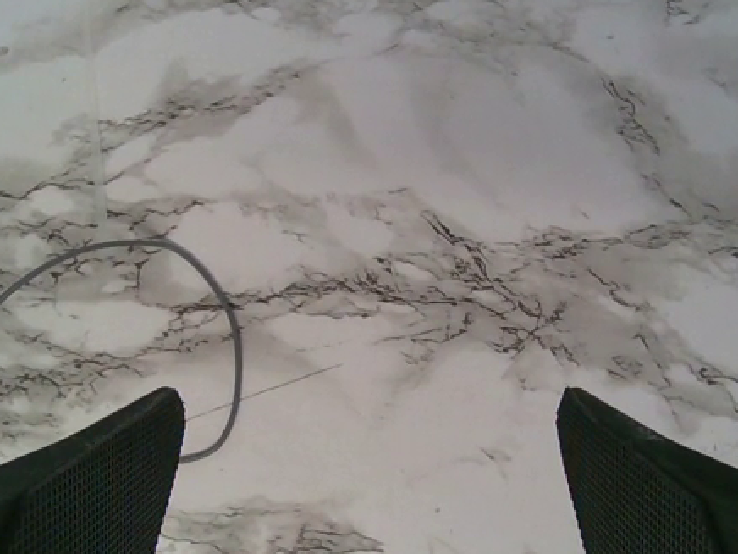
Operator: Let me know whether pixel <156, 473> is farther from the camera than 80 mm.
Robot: Yes.
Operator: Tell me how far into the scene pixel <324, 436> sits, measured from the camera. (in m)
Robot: Around 0.305 m.
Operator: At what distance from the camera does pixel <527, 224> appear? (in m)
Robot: It's roughly 0.308 m from the lens.
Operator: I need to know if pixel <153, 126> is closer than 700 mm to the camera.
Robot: Yes.
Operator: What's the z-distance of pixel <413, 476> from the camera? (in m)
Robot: The camera is 0.301 m from pixel <413, 476>.
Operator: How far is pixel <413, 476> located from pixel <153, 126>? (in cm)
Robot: Looks like 20.6 cm.
